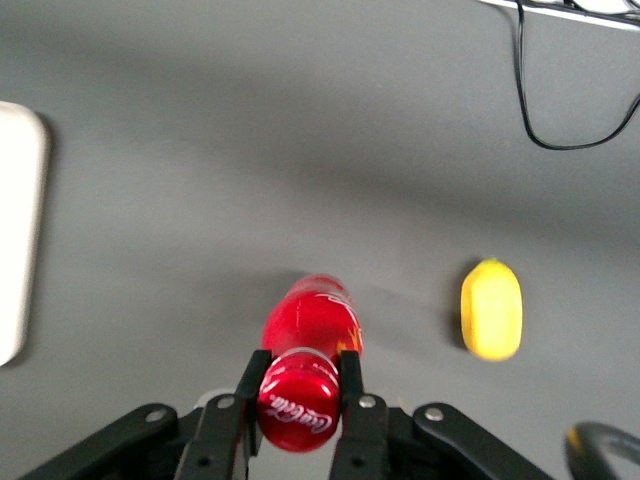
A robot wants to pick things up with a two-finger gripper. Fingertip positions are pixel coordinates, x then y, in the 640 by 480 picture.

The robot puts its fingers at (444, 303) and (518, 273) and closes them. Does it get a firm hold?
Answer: Yes

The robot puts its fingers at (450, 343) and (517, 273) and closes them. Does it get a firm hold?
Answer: Yes

